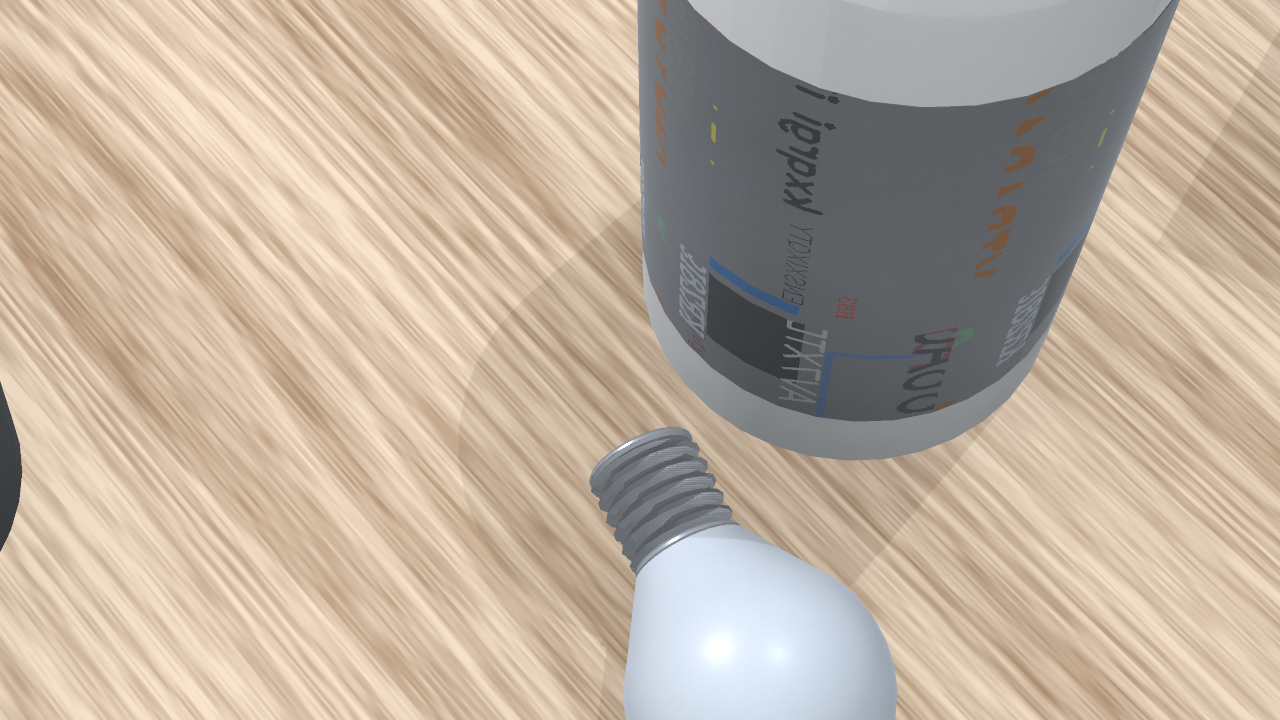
**Measure the spot at (957,314) to the bulb at (729,604), straight line. Use millimetres.**
49

**How far would I have to move to get from the spot at (802,646) to the spot at (763,346) in a straight line (millimetres)?**
46

**Check whether the distance from the camera to the bulb at (729,604) is below 100 millimetres.**
no

**The spot at (733,671) is how far from the camera (millimetres)?**
254

